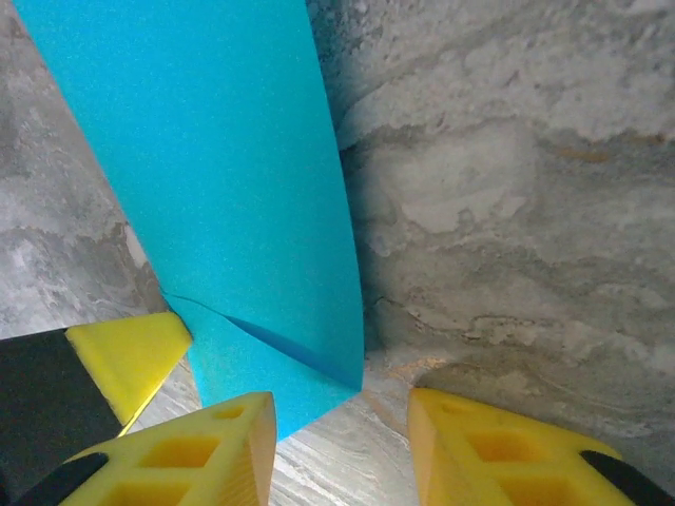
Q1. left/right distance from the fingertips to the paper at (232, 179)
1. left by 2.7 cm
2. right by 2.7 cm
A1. 1.

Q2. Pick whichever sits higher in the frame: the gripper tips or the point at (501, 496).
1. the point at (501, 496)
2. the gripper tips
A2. 2.

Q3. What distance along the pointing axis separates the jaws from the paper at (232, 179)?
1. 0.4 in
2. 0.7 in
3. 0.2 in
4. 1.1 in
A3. 4.

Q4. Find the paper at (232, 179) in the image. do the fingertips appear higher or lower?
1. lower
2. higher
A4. 1.

